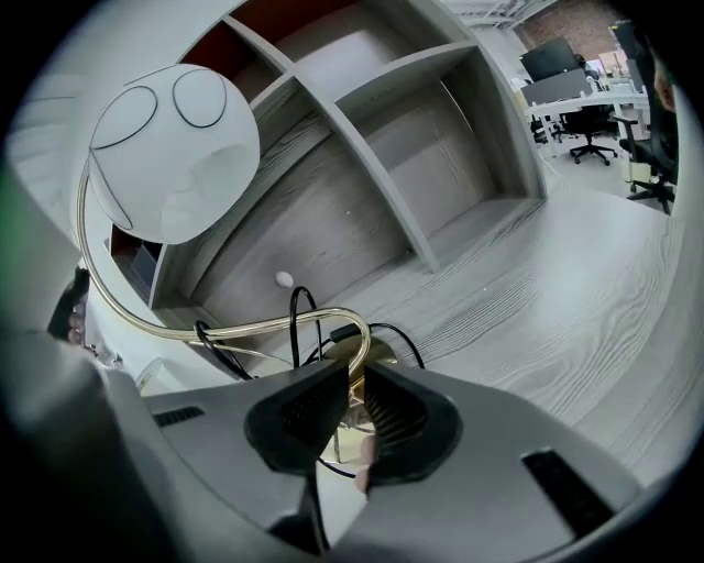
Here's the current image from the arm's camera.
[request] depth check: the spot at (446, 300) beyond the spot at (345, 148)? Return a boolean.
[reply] False
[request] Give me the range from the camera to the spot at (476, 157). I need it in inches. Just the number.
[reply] 9.7
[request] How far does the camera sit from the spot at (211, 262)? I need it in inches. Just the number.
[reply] 14.2
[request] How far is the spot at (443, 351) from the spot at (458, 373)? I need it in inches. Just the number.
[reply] 1.1
